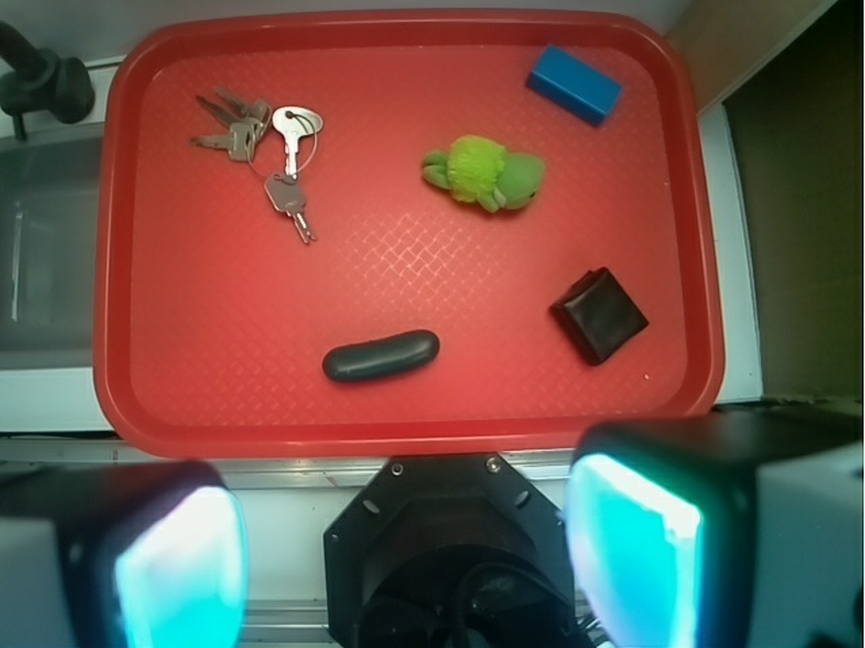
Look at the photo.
Relative to the blue block at (575, 84), which way is the plastic pickle in the photo: right or left?

left

Left or right: in which direction does the red tray at (137, 243) need to move to be horizontally centred, with the camera kept still?

right

Compared with the red tray at (137, 243), which side is the green plush toy on in the image, left or right?

right

If someone slid the blue block at (575, 84) over to the red tray at (137, 243), would it travel up or down in the frame?

down

Does the plastic pickle come in narrower than 2 inches? Yes or no?

yes

With the wrist camera held in place, toward which side should the black box at (598, 315) be moved to centre it horizontally in the image?

left

Would the robot find the black box at (598, 315) too wide for its fingers, which open to 4.3 inches? Yes or no?

no

